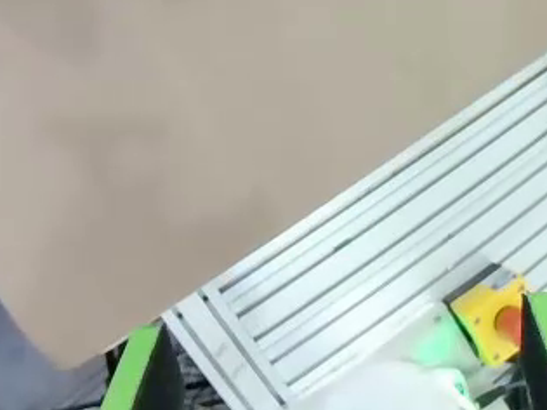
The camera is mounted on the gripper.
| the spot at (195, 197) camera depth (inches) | 17.9 |
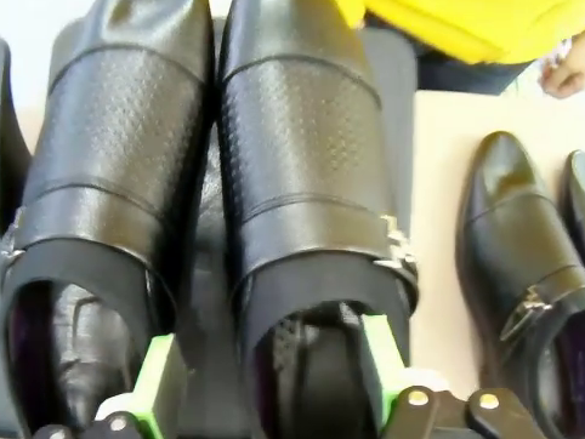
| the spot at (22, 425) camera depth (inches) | 5.7 |
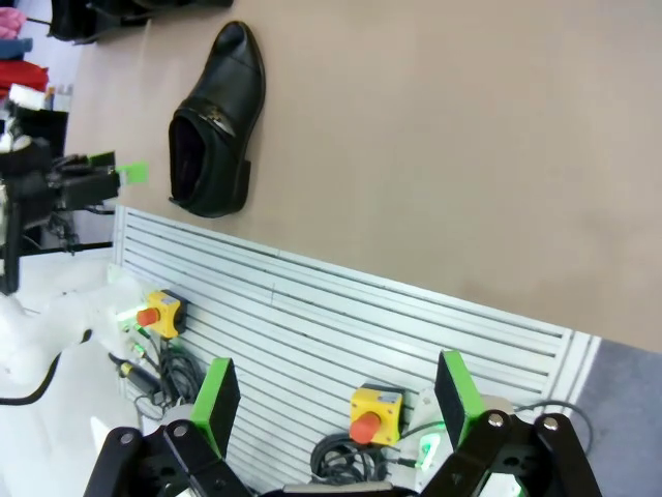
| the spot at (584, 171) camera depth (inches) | 12.1 |
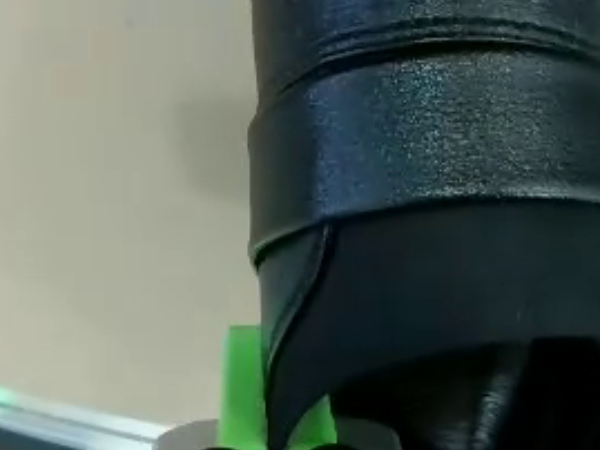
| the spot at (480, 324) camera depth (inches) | 3.9 |
